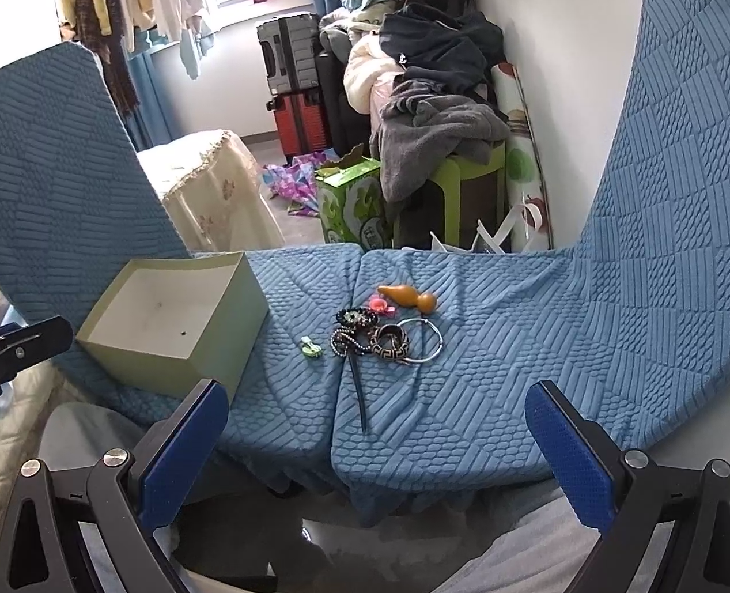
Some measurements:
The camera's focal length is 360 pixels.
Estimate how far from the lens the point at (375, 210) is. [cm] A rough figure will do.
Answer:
The point at (375, 210) sits about 105 centimeters away.
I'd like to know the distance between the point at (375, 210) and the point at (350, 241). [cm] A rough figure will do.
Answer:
roughly 12 centimeters
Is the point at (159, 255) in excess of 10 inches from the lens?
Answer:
Yes.
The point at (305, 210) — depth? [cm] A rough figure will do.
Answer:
The depth is 147 centimeters.
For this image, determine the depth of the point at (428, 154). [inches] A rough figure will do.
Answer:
29 inches from the camera.
